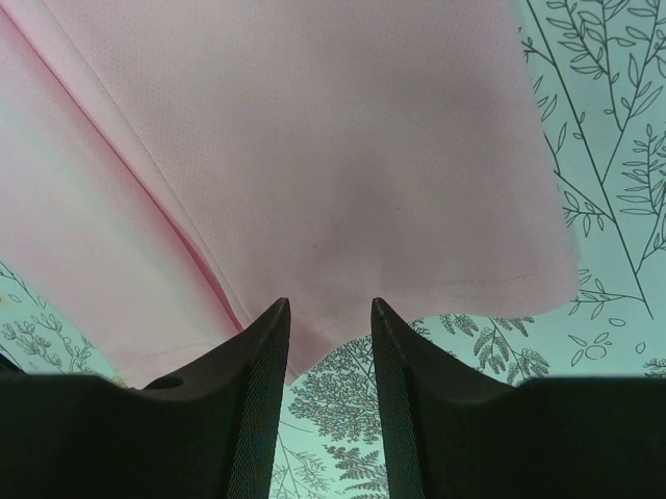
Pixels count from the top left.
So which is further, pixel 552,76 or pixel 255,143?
Pixel 255,143.
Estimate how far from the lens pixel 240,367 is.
8.4 centimetres.
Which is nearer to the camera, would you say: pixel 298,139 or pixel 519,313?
Pixel 298,139.
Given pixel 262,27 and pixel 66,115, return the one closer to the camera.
Pixel 262,27.
